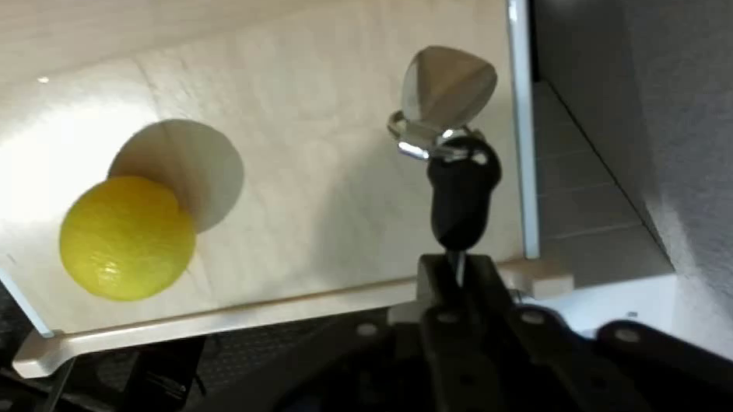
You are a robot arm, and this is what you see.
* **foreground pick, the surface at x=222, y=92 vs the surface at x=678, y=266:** The surface at x=222, y=92.
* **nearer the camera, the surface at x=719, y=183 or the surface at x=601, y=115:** The surface at x=719, y=183.
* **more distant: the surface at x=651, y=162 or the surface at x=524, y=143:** The surface at x=651, y=162.
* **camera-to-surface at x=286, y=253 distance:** 354 mm.
